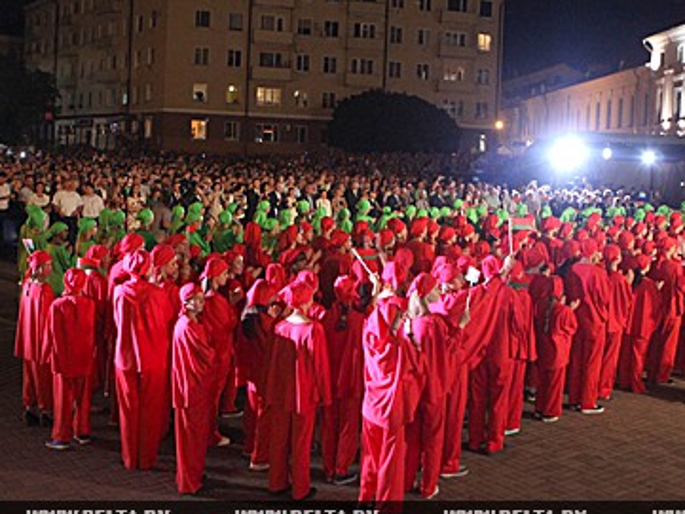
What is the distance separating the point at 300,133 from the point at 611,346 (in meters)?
56.4

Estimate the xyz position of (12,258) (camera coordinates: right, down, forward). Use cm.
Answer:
(-725, 3, 2221)

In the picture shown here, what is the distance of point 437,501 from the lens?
8.04m

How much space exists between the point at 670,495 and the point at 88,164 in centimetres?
2814

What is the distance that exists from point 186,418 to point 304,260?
7.42 feet

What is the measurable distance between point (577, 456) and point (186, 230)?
6606 millimetres

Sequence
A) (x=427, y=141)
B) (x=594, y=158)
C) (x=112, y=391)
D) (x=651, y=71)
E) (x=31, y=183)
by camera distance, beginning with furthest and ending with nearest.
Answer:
1. (x=651, y=71)
2. (x=427, y=141)
3. (x=594, y=158)
4. (x=31, y=183)
5. (x=112, y=391)

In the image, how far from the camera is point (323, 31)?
6656cm

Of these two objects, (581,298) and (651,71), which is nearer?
(581,298)

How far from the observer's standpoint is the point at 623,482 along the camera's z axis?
27.8ft

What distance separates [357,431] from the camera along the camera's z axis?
8537 mm

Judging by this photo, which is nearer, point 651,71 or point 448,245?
point 448,245

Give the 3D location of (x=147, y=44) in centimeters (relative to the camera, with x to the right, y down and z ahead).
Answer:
(-1283, -1400, 6526)

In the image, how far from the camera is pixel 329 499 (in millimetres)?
8115

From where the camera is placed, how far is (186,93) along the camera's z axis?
63.4 meters

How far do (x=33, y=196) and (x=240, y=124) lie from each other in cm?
4504

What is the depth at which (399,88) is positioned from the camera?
68082 mm

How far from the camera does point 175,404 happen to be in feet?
26.4

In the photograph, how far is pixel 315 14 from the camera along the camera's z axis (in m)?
66.2

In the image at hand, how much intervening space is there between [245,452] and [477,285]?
2651 millimetres

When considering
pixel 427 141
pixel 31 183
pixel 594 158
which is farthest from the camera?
pixel 427 141

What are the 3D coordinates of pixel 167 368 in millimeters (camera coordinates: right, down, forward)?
(-1550, 995, 8931)

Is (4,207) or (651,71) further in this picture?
(651,71)
